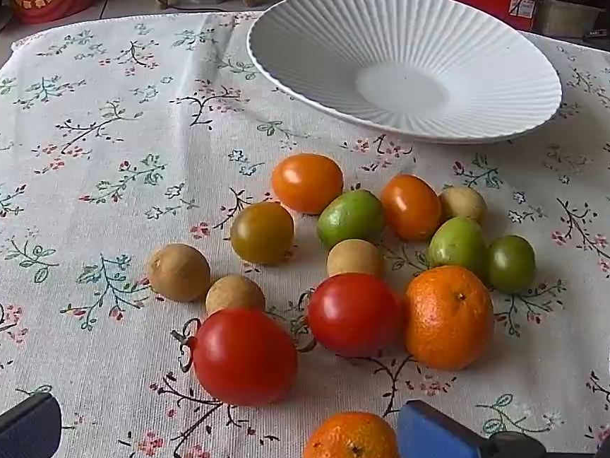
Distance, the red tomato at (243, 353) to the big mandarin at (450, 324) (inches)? 3.2
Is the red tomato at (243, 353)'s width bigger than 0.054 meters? no
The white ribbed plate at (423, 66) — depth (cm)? 34.4
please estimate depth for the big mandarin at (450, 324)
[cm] 18.9
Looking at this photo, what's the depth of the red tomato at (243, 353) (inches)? 7.4
